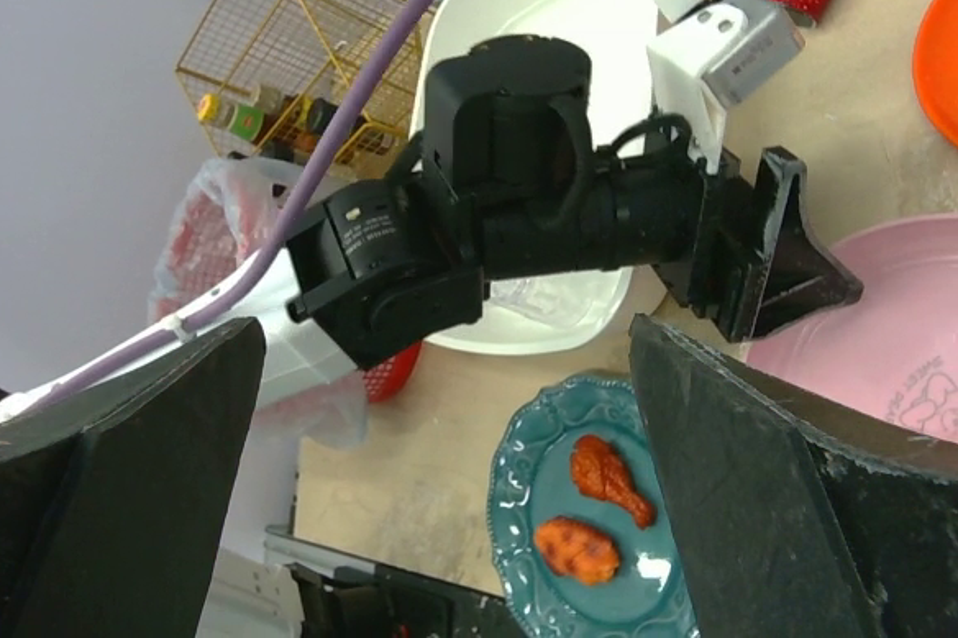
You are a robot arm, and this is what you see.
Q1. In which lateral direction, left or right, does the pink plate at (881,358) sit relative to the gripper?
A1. right

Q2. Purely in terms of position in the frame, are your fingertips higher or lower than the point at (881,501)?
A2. higher

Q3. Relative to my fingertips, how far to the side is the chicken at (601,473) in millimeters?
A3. 107 mm right

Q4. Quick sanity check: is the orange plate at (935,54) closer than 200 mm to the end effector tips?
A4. no

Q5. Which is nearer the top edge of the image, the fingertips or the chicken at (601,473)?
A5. the fingertips

